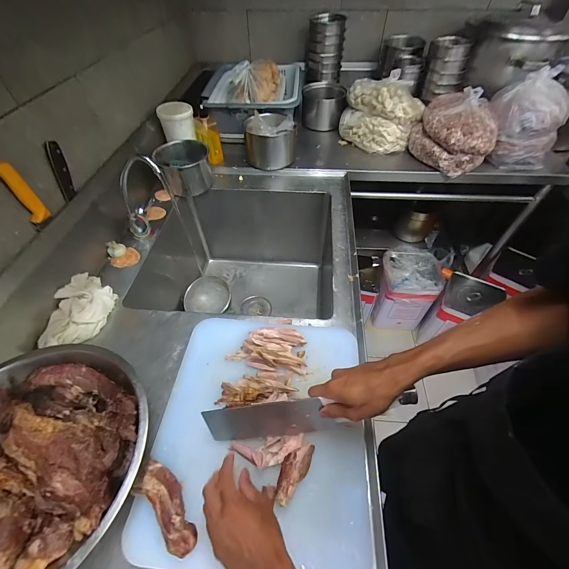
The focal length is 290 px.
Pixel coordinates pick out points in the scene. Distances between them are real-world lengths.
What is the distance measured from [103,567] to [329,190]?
1.019 meters

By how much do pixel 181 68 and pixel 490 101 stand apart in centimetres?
123.9

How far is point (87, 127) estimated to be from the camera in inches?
29.85

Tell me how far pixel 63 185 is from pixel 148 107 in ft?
1.677

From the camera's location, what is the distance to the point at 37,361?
1.613 feet

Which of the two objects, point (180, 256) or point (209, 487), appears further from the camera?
point (180, 256)

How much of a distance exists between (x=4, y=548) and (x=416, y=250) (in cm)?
159.2

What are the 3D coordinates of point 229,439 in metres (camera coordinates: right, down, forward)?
(-0.091, 0.256, 0.480)

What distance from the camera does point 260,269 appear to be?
49.21 inches

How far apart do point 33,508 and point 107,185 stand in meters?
0.773

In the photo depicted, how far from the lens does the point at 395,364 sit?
387 mm

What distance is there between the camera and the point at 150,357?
62.0 cm

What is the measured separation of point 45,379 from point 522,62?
1.626 metres

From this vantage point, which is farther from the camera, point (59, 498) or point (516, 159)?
point (516, 159)

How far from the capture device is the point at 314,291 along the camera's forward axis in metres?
1.154

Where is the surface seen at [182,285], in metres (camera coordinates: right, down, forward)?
(-0.377, 0.004, 1.076)

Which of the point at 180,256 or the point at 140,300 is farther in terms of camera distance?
the point at 180,256

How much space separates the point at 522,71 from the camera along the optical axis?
101.0 centimetres

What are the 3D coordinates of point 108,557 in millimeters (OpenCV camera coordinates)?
(-254, 395, 421)

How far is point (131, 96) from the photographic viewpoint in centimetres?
94.2

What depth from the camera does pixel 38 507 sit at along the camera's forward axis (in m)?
0.407
